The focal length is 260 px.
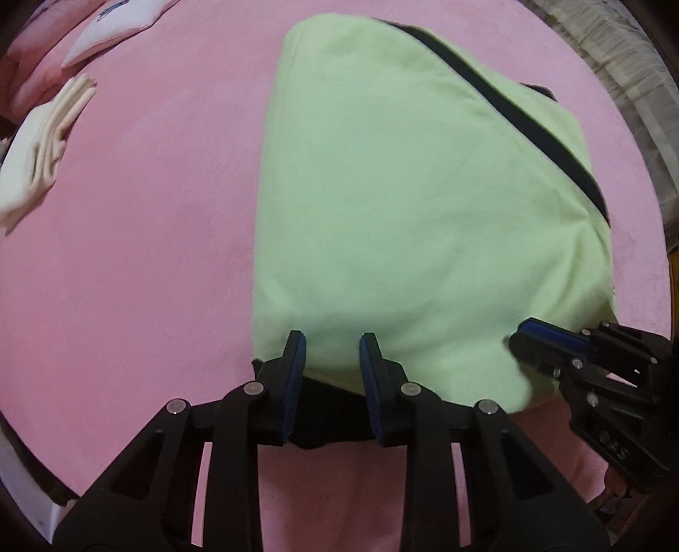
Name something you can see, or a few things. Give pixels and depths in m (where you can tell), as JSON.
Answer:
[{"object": "pink bed cover", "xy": [149, 263], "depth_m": 0.137}, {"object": "white pillow", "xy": [114, 29]}, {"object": "light green garment", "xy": [402, 204], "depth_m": 0.134}]

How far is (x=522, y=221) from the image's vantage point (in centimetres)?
13.1

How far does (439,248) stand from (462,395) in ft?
0.275

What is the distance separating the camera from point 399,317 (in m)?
0.129

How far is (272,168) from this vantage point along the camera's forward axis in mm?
144

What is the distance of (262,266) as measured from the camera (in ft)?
0.444

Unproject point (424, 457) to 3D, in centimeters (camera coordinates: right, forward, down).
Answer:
(2.1, 4.6, 4.3)

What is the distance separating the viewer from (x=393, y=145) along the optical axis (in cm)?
13.9

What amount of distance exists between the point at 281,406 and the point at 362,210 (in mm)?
104

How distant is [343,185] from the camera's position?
0.454ft

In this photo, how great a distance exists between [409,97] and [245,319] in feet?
0.576

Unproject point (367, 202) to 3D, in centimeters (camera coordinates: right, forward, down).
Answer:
(1.8, 13.6, -3.8)

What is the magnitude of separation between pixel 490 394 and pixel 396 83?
8.37 inches

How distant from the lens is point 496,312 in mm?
126

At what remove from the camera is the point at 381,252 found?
0.132 meters
